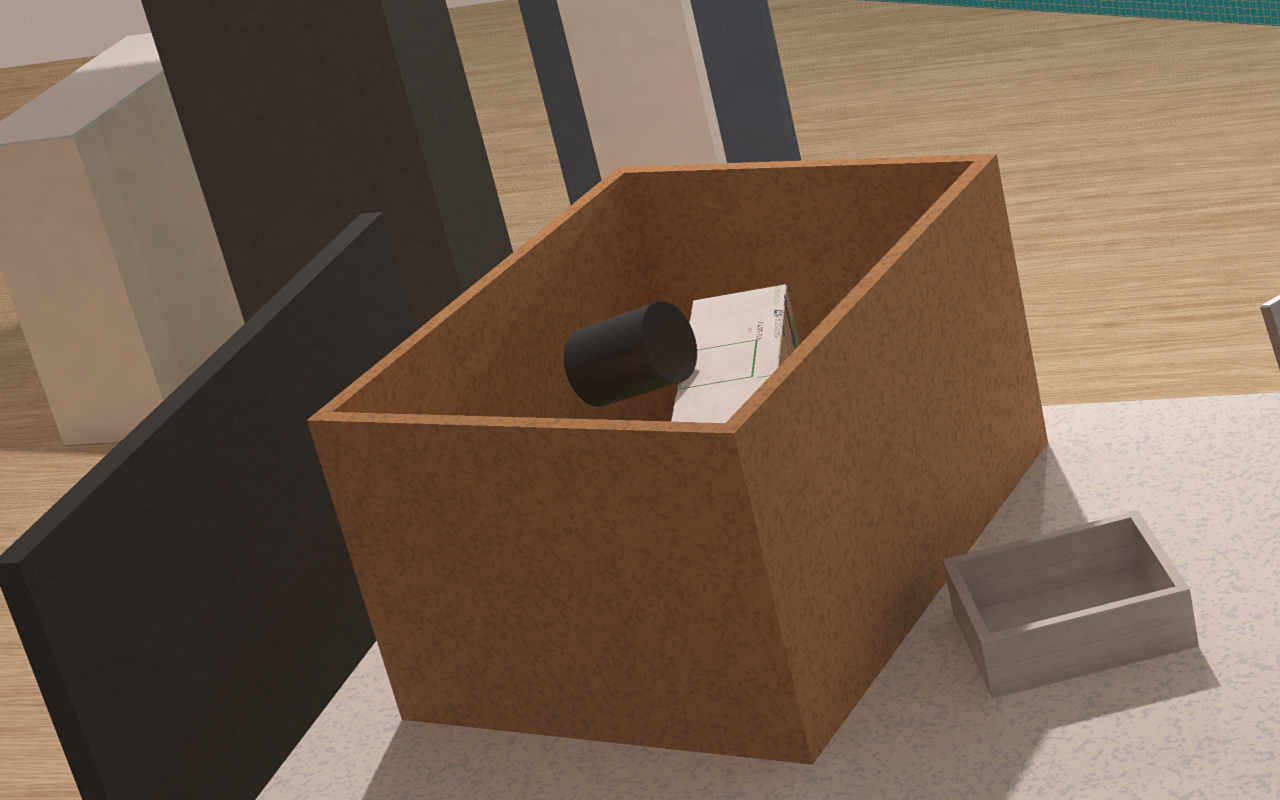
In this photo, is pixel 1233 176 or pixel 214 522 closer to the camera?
pixel 214 522

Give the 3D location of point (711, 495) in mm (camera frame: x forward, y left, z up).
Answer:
(1374, -40, -54)

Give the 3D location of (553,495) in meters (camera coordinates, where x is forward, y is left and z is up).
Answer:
(1.433, 0.051, -0.056)

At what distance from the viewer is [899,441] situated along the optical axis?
1.526 metres

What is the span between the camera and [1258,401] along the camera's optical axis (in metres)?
1.718

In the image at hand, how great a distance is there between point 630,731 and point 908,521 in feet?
0.722

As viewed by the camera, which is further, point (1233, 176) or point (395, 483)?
point (1233, 176)

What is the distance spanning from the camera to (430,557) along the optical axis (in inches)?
59.31

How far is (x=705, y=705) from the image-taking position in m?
1.453

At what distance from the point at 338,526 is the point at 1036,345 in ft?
7.192

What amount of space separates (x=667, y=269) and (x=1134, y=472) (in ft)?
1.238

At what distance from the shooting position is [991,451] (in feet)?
5.411

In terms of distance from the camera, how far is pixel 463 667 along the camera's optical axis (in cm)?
153.9

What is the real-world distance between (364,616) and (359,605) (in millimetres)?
11

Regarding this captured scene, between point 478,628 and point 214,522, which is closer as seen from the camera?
point 478,628

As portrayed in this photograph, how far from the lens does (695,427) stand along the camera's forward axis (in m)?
1.364

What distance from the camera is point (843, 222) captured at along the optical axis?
5.635 ft

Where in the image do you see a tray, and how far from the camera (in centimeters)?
(1067, 588), 154.2 centimeters
